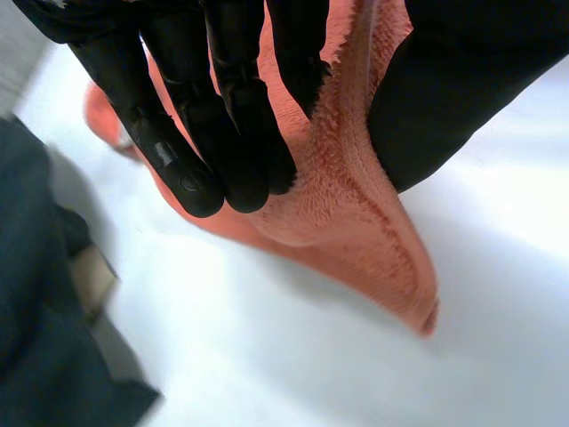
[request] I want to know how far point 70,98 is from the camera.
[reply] 0.556m
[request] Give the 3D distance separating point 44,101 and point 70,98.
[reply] 0.084m
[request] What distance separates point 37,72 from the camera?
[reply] 0.644m
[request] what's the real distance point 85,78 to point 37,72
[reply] 0.166m
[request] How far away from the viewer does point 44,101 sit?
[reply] 0.598m
